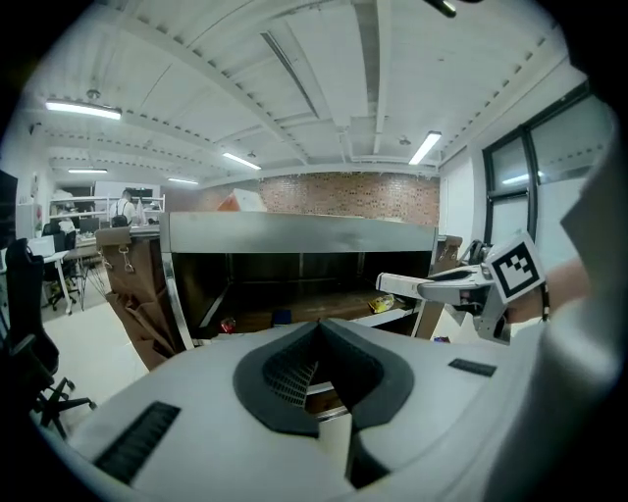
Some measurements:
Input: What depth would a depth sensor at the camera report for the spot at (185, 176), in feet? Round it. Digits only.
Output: 11
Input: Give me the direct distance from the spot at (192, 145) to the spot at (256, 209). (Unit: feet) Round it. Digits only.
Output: 11
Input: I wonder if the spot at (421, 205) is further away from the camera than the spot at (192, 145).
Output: Yes.
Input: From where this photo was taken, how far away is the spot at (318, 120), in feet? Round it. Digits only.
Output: 6
